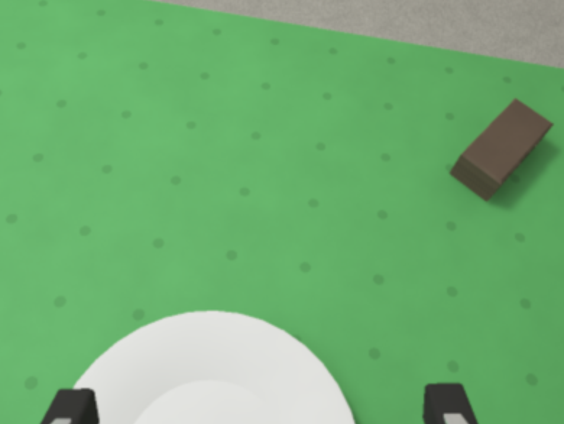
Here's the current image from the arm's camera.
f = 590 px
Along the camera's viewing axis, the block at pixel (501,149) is 0.373 meters out.
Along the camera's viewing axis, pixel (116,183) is 0.367 meters out.
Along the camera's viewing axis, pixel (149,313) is 0.331 meters out.
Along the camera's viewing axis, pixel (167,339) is 0.311 meters out.
